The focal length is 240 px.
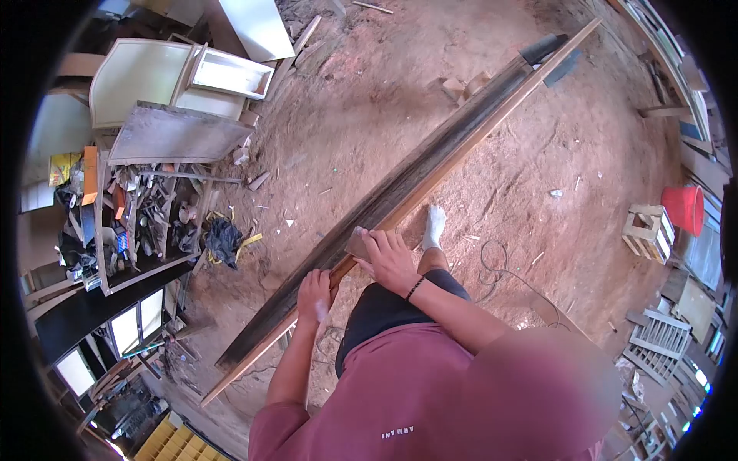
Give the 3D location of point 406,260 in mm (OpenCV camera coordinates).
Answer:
(59, 48, 505)

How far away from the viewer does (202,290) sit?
1593 millimetres

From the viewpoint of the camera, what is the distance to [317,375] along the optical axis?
1.570 m

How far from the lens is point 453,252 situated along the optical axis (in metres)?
1.351

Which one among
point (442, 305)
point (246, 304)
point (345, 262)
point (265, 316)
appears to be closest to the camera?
point (442, 305)

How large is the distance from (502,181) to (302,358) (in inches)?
53.83

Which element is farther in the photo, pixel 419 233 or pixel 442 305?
pixel 419 233

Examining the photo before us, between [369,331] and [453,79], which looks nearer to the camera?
[369,331]

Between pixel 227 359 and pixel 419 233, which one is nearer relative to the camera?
pixel 227 359

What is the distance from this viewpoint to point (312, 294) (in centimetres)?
56.7

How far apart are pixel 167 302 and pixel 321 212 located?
1.593m

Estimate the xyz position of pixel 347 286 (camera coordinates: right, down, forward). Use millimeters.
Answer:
(-191, 302, 1442)

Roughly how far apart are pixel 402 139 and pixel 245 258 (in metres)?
1.290

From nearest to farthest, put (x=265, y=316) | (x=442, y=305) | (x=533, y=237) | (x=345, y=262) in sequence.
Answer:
1. (x=442, y=305)
2. (x=345, y=262)
3. (x=265, y=316)
4. (x=533, y=237)

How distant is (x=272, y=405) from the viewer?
33.0cm

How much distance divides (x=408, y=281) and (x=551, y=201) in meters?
1.309

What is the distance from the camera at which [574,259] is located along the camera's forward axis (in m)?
1.260

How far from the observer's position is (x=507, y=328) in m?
0.401

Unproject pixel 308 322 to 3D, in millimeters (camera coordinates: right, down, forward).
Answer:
(-171, 206, 534)

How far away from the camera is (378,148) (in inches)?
50.22

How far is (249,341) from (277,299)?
245 millimetres

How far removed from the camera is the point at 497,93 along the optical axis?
52.8 centimetres

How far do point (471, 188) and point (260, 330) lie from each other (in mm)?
1278
